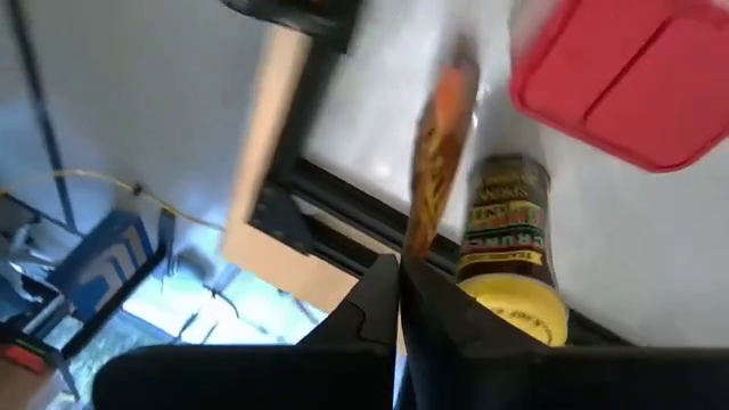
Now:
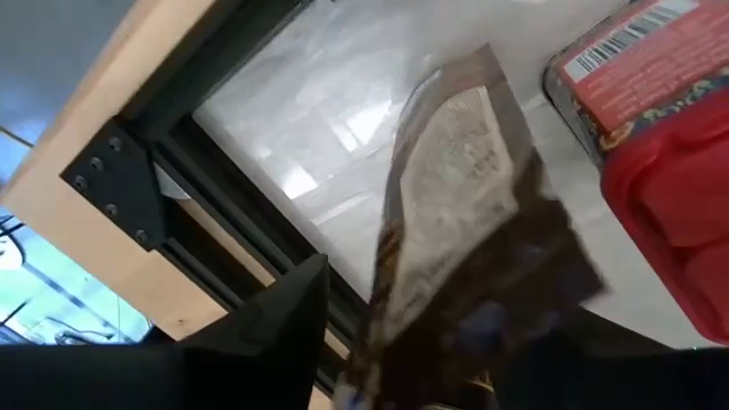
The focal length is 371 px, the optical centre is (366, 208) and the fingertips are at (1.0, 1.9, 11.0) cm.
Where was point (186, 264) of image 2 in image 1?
[331, 257]
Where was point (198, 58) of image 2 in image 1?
[294, 121]
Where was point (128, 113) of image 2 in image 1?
[271, 170]
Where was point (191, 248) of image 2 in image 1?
[332, 246]
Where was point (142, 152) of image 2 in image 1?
[284, 190]
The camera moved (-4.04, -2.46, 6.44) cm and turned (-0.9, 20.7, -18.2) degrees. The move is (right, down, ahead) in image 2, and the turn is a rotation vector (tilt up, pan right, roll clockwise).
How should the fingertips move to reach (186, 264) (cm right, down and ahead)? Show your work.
In image 1: (331, 257)
Lens distortion: small
With the camera's turn undone = (331, 257) rotated by (0.9, -20.7, 18.2) degrees = (172, 219)
Parallax in y = 219 - 264 = -45 px
Pixels from centre = 219 - 208 = 11 px
Depth = (focal length × move down - pixels from centre × move ahead) / parallax = (371 × (-2.46) - 11 × 6.44) / (-45) = (-912.66 - 70.84) / (-45) = -983.5 / (-45) = 21.9 cm
Right of the camera ≈ -10.8 cm
Down from the camera ≈ 3.4 cm
Offset = (right, down, depth) - fingertips = (-10.8, 3.4, 21.9) - (1.0, 1.9, 11.0) = (-11.8, 1.5, 10.9) cm
Would closing now pinch that exact spot? no
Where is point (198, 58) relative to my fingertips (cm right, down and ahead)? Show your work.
In image 1: (294, 121)
Lens distortion: small
With the camera's turn undone = (294, 121) rotated by (0.9, -20.7, 18.2) degrees = (178, 59)
Parallax in x = 178 - 198 = -20 px
Pixels from centre = 178 - 366 = -188 px
Depth = (focal length × move right - pixels from centre × move ahead) / parallax = (371 × (-4.04) - (-188) × 6.44) / (-20) = (-1498.84 - (-1210.72)) / (-20) = -288.12 / (-20) = 14.4 cm
Right of the camera = (x - centre x) × depth / focal length = (198 - 366) × 14.4 / 371 = -6.5 cm
Down from the camera = (y - centre y) × depth / focal length = (58 - 208) × 14.4 / 371 = -5.8 cm
Offset = (right, down, depth) - fingertips = (-6.5, -5.8, 14.4) - (1.0, 1.9, 11.0) = (-7.5, -7.7, 3.4) cm
Would closing now pinch that exact spot? no
